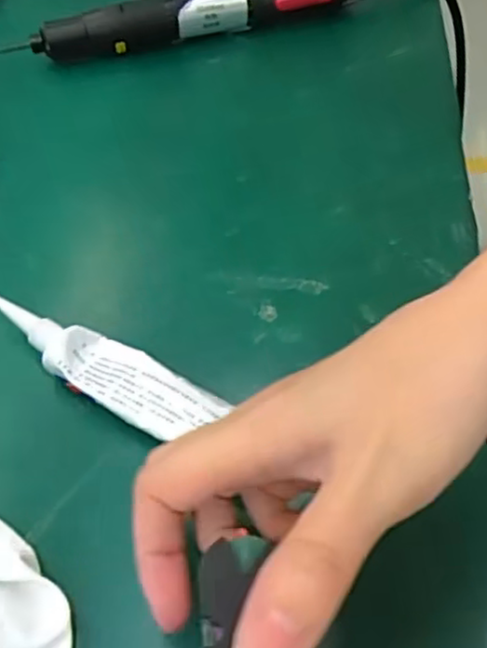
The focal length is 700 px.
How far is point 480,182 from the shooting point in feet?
4.991

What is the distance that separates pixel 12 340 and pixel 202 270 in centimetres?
10.2

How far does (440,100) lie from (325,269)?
0.589 ft

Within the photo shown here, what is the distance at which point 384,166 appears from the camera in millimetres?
423

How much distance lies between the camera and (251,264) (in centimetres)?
37.6

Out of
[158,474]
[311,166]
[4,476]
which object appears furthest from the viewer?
[311,166]

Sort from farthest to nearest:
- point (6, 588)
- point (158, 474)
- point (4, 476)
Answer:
point (4, 476) → point (6, 588) → point (158, 474)

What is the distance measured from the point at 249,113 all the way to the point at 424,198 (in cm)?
13.2

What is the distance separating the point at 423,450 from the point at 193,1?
1.326 ft

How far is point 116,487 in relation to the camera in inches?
12.09

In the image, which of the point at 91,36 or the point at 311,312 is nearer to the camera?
the point at 311,312

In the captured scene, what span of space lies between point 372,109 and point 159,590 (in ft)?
1.127

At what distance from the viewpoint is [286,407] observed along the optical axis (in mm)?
214

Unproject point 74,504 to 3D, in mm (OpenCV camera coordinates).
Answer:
(-71, 75, 303)

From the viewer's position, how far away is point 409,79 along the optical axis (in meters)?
0.486

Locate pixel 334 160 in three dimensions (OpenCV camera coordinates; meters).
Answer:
(0.057, -0.102, 0.428)

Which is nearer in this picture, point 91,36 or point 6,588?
point 6,588

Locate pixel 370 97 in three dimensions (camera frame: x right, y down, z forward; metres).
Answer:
(0.088, -0.157, 0.473)

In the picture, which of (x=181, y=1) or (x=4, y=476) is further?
(x=181, y=1)

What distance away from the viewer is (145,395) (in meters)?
0.311

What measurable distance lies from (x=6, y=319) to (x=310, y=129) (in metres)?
0.225

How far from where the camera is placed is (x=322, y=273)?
0.372 metres

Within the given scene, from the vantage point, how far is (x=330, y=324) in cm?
35.4
